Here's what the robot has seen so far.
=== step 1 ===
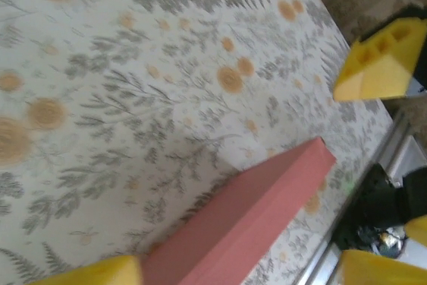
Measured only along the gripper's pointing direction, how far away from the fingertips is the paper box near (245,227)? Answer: 3.2 inches.
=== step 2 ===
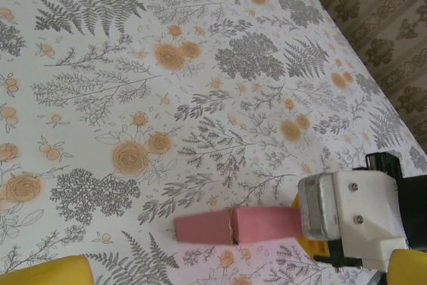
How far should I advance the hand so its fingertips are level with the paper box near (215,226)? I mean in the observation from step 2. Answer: 5.3 inches.
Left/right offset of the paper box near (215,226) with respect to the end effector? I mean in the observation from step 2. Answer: Left: 0.7 inches.
